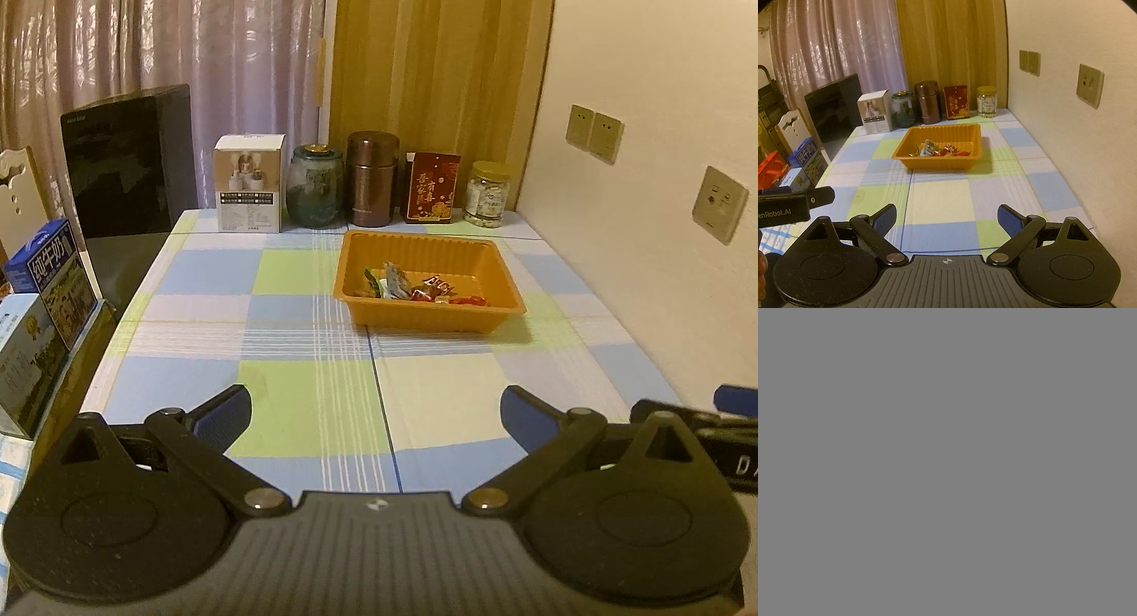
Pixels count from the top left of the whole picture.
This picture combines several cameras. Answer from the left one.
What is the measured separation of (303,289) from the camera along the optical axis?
61.3 centimetres

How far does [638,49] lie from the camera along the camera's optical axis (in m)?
0.45

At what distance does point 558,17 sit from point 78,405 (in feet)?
4.91

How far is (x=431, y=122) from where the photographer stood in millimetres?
790

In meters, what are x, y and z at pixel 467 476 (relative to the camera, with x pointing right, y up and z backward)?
(0.093, -0.178, -0.370)

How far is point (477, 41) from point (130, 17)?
1425 millimetres

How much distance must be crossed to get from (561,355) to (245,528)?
22.31 inches

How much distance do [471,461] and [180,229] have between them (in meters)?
0.72

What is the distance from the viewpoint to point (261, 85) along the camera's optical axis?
133.4cm

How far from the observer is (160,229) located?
35.10 inches

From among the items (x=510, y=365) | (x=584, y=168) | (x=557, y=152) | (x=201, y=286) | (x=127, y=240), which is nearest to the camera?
(x=510, y=365)

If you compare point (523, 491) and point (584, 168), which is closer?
point (523, 491)

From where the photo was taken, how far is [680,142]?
0.42 meters

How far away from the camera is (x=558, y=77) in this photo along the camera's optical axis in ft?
2.27

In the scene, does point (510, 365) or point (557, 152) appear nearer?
point (510, 365)

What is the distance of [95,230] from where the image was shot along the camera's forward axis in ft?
2.78

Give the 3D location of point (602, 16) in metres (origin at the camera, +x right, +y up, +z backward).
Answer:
(0.450, 0.576, -0.499)
